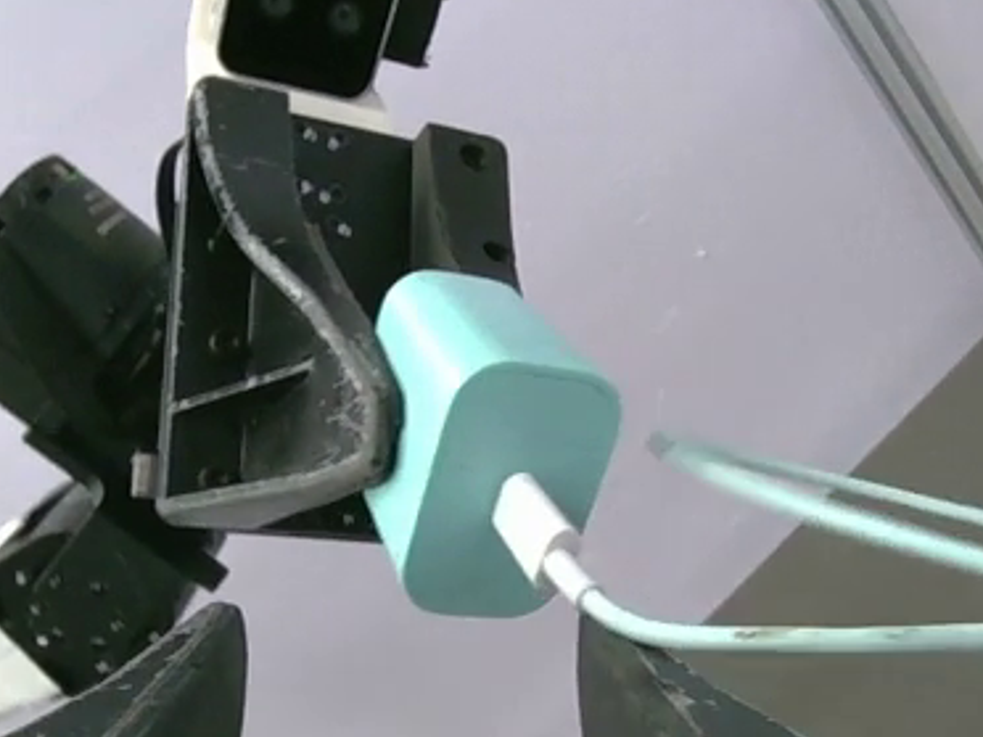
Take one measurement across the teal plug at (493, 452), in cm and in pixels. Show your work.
True span ≈ 5.3 cm
Edge pixels: (486, 617), (502, 285)
Apparent span = √((502 − 486)² + (617 − 285)²) = 332 px
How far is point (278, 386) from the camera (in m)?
0.200
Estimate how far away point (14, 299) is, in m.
0.300
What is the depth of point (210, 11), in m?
0.258
